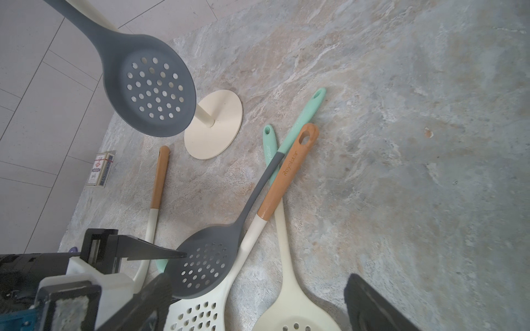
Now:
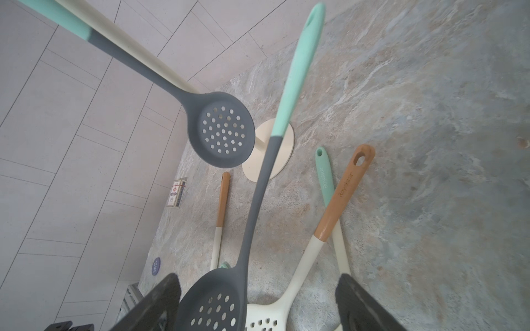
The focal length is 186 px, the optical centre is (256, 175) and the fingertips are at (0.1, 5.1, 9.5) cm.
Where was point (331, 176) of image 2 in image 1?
[277, 155]
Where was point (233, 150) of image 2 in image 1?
[169, 116]
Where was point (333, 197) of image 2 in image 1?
[278, 176]
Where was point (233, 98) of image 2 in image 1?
[169, 50]
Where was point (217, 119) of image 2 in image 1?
[148, 73]
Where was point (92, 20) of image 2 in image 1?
out of view
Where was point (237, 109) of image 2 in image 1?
[174, 65]
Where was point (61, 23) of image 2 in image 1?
out of view
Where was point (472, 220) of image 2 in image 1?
[389, 198]
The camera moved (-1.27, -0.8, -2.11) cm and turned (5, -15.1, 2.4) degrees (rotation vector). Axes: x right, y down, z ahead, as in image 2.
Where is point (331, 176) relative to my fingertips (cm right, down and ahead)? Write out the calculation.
Match in image 1: (277, 155)
Lens distortion: small
Corrected for the turn = (277, 155) rotated by (-5, 15.1, -2.4) degrees = (329, 169)
Shift in y = 169 - 176 = -7 px, too small to triangulate
Estimated depth ~ 28.3 cm
Right of the camera = (x - centre x) * depth / focal length = (331 - 256) * 28.3 / 186 = 11.4 cm
Down from the camera = (y - centre y) * depth / focal length = (176 - 175) * 28.3 / 186 = 0.2 cm
Offset = (right, down, depth) - fingertips = (11.4, 0.2, 28.3) - (0.1, 5.1, 9.5) = (11.3, -4.9, 18.8) cm
Between the fingers? no
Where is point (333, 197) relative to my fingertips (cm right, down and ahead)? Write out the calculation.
Match in image 1: (278, 176)
Lens distortion: small
Corrected for the turn = (278, 176) rotated by (-5, 15.1, -2.4) degrees = (331, 191)
Shift in y = 191 - 197 = -6 px, too small to triangulate
Estimated depth ~ 24.4 cm
Right of the camera ~ 10.1 cm
Down from the camera ~ 2.7 cm
Offset = (right, down, depth) - fingertips = (10.1, 2.7, 24.4) - (0.1, 5.1, 9.5) = (10.0, -2.4, 14.9) cm
Between the fingers? no
